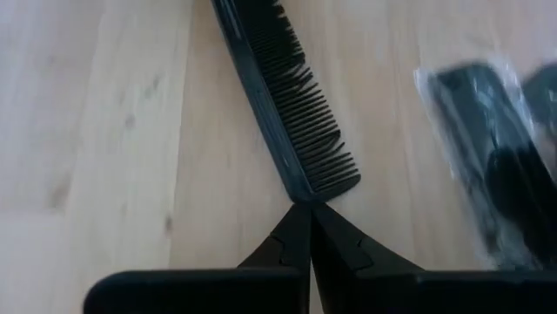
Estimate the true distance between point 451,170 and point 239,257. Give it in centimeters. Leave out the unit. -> 8.8
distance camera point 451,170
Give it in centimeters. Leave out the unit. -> 10.9
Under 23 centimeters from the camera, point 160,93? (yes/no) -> yes
